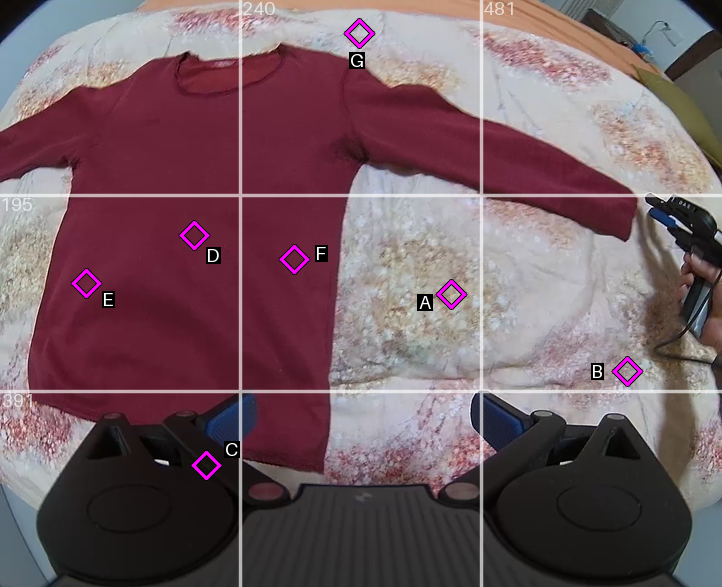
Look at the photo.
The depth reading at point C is 6.7 centimetres.
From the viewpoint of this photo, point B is 35.2 centimetres away.
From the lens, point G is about 39.4 centimetres away.
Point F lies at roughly 32.6 centimetres from the camera.
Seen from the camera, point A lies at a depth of 33.9 centimetres.
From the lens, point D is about 31.7 centimetres away.
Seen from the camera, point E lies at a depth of 28.8 centimetres.
